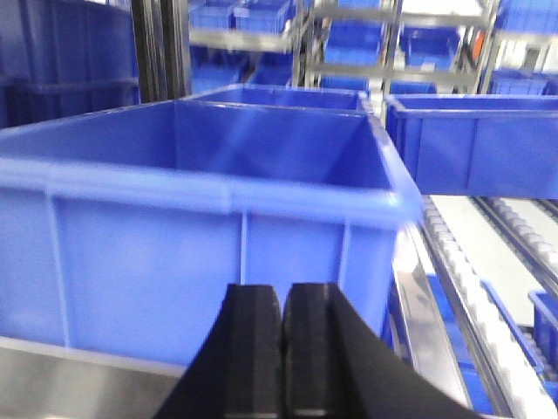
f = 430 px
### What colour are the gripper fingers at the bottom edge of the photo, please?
Black

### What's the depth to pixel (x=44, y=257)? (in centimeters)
Around 30.5 centimeters

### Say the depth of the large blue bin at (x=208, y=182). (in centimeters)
Around 26.6 centimeters

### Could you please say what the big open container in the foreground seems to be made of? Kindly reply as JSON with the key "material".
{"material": "plastic"}

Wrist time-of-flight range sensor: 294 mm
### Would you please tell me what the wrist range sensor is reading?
The wrist range sensor is reading 294 mm.

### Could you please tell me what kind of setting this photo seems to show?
A warehouse or industrial storage area

